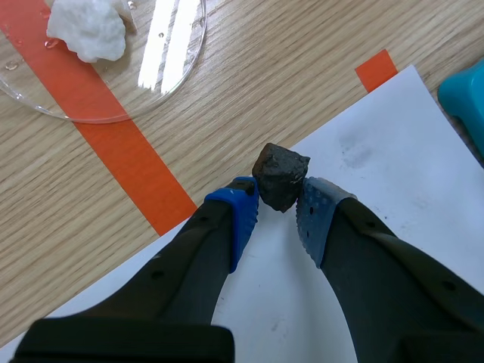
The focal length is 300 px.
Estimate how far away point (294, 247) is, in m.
0.135
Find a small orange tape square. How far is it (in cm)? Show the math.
Location: (376, 69)
Edges: (369, 59), (384, 82)
Apparent size = √((384 - 369)² + (82 - 59)²) = 27 px
Actual size ≈ 1.3 cm
Distance = focal length × actual size / apparent size = 300 × 1.3 / 27 = 14.4 cm
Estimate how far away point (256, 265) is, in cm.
13.2
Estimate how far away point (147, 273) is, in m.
0.082
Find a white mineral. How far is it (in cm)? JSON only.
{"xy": [88, 29], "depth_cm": 10.8}
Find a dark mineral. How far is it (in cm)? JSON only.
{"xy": [280, 176], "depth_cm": 13.2}
